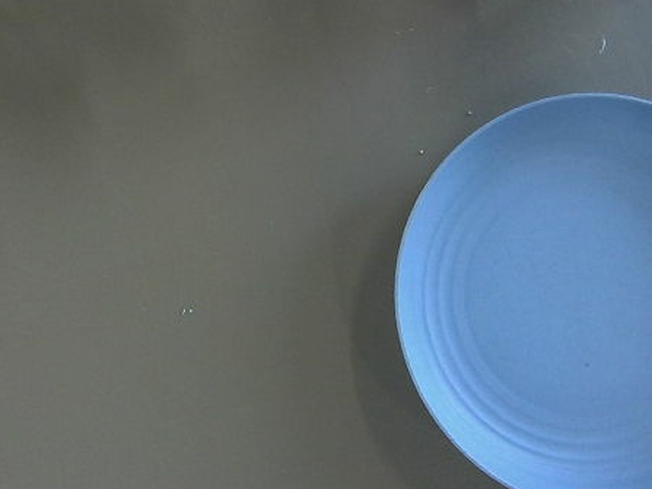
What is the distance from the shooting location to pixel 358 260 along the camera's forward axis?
0.397 metres

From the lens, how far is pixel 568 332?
0.404m

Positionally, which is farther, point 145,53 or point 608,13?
point 608,13

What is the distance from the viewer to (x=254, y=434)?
0.384m

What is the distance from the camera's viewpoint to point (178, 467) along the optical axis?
379 millimetres

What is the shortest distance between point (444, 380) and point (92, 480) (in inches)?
8.02

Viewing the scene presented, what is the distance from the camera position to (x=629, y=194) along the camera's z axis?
0.412 metres

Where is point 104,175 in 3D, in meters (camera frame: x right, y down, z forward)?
(-0.129, -0.040, 0.385)

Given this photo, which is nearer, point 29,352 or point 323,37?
point 29,352

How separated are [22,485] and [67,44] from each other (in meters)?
0.253

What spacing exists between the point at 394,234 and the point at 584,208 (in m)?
0.112

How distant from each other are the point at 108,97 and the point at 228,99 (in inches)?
2.76

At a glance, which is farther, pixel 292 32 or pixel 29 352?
pixel 292 32

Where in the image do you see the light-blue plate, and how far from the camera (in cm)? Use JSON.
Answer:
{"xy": [582, 307], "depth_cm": 40.6}

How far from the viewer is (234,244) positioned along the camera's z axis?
1.279ft

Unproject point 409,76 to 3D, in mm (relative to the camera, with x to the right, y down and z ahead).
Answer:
(49, -100, 406)

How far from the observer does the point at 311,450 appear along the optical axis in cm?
38.7

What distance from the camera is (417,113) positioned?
1.331 feet
